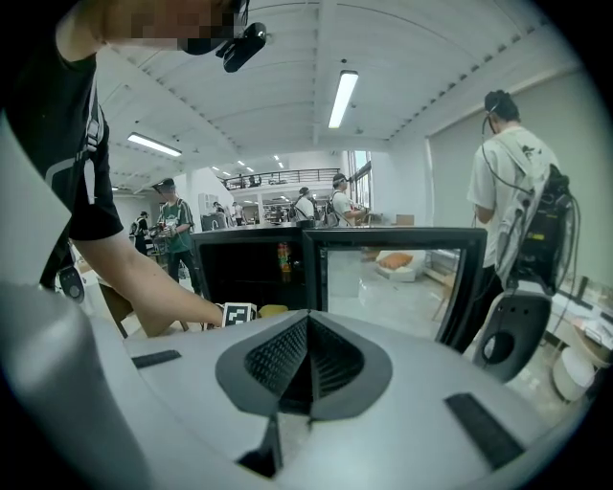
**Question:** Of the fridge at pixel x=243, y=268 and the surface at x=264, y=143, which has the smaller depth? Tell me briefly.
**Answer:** The fridge at pixel x=243, y=268, I think.

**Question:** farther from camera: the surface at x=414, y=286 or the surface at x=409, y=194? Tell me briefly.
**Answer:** The surface at x=409, y=194, I'd say.

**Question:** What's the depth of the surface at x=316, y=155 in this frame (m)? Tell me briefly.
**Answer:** Depth: 4.04 m.

